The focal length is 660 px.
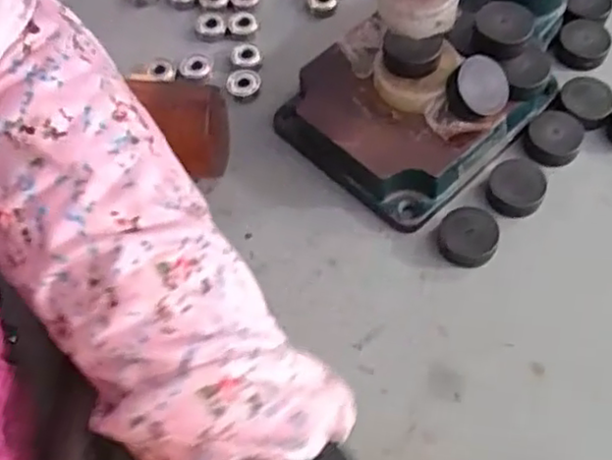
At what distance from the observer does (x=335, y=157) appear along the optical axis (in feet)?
1.267

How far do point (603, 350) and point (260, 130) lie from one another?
0.785 ft

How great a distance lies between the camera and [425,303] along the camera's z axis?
1.164ft

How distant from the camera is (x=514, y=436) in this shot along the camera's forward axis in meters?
0.315

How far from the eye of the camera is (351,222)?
386mm

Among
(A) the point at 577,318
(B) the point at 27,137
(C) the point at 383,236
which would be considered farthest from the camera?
(C) the point at 383,236

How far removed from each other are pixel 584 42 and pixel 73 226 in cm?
34.4

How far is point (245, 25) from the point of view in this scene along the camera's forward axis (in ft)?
1.523

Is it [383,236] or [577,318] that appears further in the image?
[383,236]

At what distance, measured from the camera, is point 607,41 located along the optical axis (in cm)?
43.0

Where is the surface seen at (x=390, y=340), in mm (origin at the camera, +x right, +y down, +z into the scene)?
(45, 59, 345)

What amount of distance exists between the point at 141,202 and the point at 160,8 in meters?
0.270

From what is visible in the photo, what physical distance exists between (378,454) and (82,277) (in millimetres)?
167

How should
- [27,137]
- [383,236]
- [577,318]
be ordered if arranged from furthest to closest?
1. [383,236]
2. [577,318]
3. [27,137]

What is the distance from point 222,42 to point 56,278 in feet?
0.840

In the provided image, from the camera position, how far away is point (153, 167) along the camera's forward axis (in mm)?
266

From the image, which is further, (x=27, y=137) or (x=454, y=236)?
(x=454, y=236)

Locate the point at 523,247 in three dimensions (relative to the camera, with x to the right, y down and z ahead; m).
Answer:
(0.123, 0.010, 0.366)

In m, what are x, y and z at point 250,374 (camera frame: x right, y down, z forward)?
(-0.020, 0.054, 0.243)

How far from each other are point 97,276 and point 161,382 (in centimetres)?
4.5

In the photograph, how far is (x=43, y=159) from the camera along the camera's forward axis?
0.249m

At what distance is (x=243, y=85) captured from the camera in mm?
435
